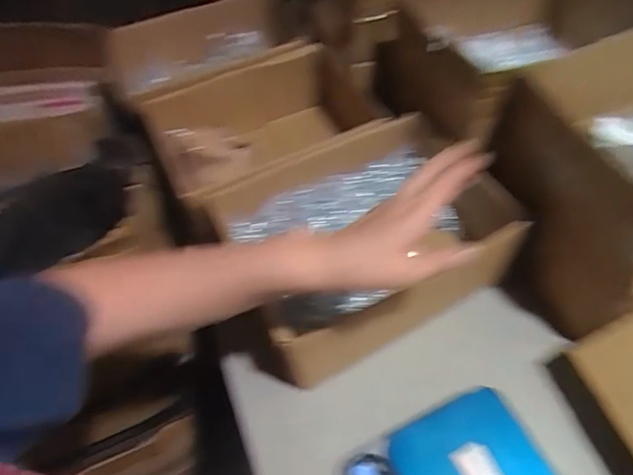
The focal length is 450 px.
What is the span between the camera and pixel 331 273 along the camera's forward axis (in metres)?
0.345

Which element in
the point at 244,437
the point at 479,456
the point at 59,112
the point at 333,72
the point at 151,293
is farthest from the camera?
the point at 59,112

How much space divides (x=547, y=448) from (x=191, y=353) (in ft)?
2.009

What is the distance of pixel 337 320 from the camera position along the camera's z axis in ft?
1.566

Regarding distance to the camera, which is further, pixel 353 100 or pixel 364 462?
pixel 353 100

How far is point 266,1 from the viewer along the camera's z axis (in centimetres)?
89.1

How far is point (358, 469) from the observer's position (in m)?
0.459

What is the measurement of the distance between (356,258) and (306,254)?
0.126 feet

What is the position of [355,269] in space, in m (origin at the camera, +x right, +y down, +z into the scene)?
(0.031, 0.025, 0.342)

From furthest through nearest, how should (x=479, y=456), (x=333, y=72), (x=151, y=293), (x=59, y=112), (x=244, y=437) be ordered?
(x=59, y=112), (x=333, y=72), (x=244, y=437), (x=479, y=456), (x=151, y=293)

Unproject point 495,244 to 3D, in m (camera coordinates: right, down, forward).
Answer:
(0.198, 0.007, 0.475)

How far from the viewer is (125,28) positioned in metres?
0.915

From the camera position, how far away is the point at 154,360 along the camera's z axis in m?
0.807

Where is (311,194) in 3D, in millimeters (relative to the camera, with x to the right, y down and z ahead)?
(-4, -57, 608)

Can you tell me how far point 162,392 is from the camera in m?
0.836

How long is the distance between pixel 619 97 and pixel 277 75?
55.0 centimetres

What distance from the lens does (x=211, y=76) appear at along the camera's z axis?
0.743 metres

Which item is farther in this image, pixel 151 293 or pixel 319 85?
pixel 319 85

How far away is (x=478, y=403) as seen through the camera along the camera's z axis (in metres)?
0.462

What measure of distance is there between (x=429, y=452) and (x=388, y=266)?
233 millimetres

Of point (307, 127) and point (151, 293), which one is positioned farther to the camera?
point (307, 127)

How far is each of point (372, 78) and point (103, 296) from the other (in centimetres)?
55.6

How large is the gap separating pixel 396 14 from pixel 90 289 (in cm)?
55.2
